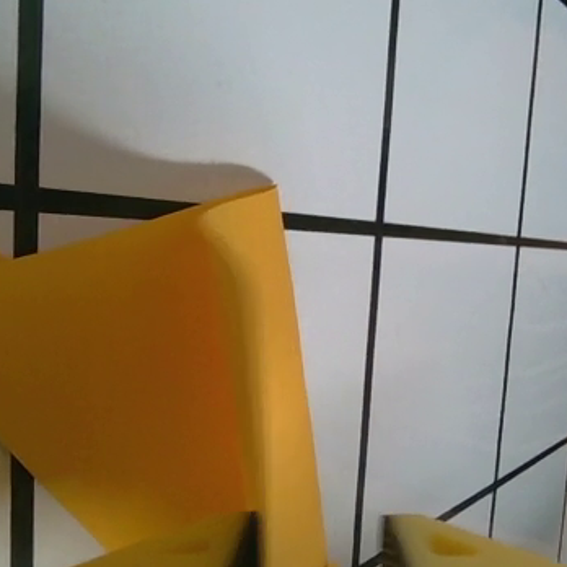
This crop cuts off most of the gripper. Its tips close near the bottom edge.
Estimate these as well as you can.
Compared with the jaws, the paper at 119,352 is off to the left.
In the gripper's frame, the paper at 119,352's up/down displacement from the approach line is 20mm up.
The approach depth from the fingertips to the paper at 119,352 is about 20mm.
